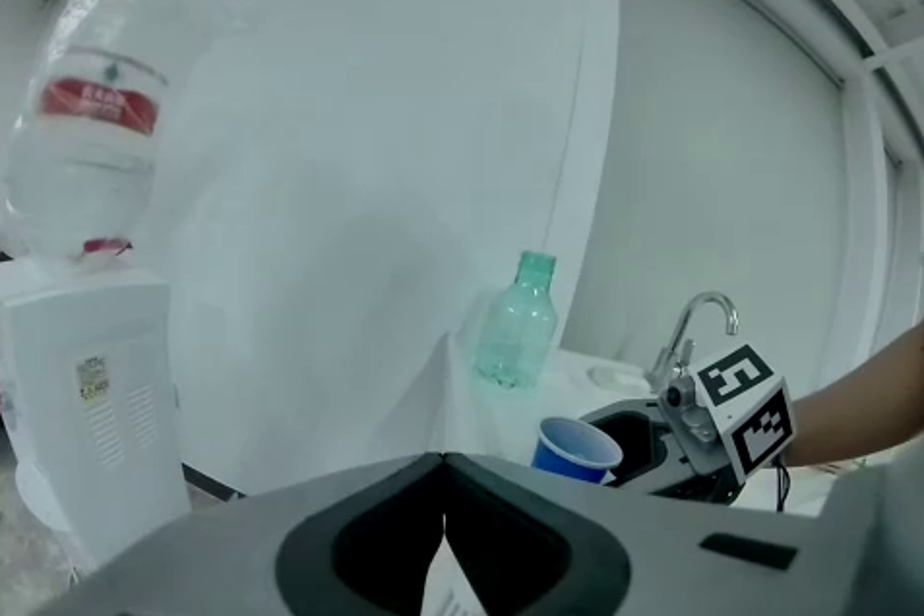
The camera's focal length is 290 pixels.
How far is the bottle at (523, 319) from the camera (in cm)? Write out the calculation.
Real size ≈ 12.3 cm
Endpoints: (490, 309), (555, 329)
Apparent size = √((555 − 490)² + (329 − 309)²) = 68 px
Distance from the camera = focal length × real size / apparent size = 290 × 12.3 / 68 = 52.5 cm
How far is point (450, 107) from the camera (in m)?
0.57
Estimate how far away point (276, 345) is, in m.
0.69
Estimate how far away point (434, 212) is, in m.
0.61
